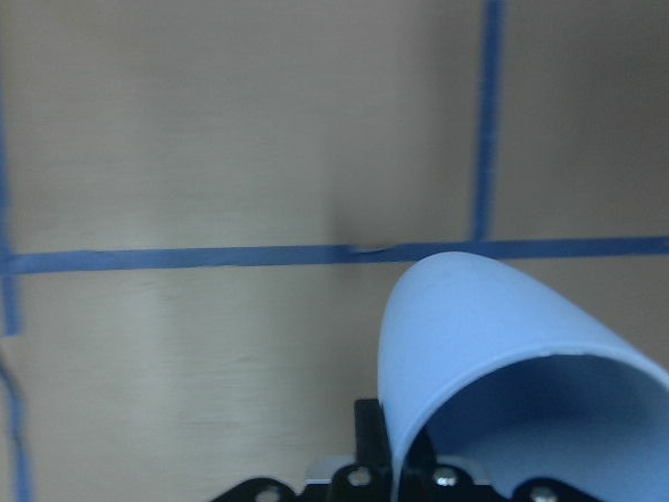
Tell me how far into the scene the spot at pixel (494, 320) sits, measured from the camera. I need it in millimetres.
about 150 mm
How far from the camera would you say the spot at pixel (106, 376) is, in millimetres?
about 291 mm
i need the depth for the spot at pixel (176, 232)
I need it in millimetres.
about 279 mm
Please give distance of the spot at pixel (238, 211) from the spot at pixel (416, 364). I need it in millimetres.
about 158 mm
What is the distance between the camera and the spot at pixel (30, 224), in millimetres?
about 275 mm
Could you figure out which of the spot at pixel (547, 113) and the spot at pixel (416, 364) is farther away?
the spot at pixel (547, 113)
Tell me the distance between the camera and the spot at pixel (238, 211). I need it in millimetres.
about 278 mm
